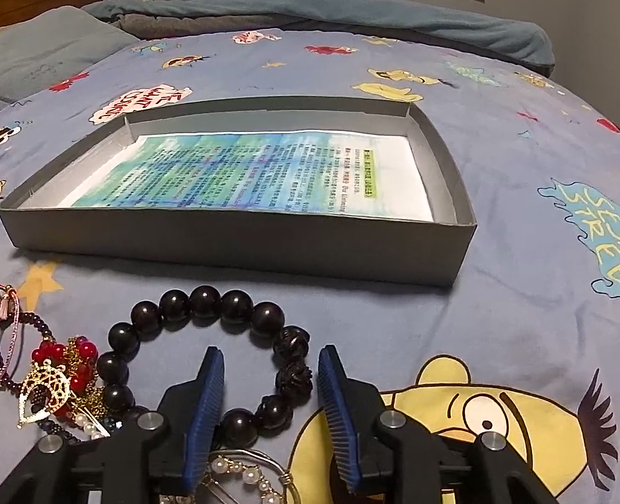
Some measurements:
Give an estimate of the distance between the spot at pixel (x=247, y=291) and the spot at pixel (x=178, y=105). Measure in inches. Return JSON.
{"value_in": 9.4}
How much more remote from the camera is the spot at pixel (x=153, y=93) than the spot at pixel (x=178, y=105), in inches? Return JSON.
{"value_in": 6.1}
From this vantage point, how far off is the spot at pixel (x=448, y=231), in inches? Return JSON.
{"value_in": 5.2}
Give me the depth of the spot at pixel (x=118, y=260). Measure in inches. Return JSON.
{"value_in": 6.7}
